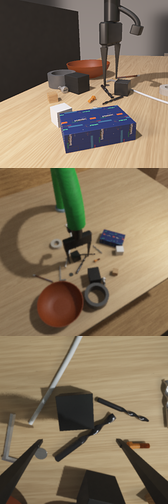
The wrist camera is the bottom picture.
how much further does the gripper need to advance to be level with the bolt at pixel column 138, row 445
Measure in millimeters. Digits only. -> 24
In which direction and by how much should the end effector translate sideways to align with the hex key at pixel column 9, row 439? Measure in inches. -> 4.1 left
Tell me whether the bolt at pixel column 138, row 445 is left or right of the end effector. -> right
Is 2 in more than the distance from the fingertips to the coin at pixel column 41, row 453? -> no
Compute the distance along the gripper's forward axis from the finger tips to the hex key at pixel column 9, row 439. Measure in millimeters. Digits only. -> 28
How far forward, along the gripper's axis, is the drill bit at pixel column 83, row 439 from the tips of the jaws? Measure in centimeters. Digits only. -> 2.6
